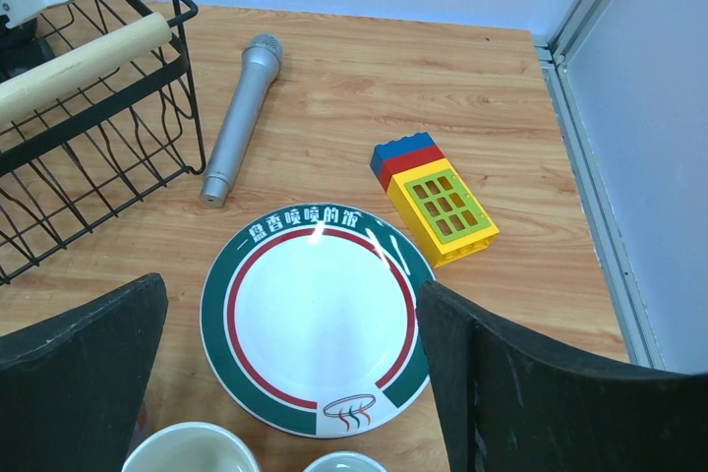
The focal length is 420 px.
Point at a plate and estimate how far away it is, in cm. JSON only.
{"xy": [318, 275], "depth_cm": 38.0}
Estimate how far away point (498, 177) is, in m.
0.47
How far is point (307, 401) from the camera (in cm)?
32.2
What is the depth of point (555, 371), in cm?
6.5
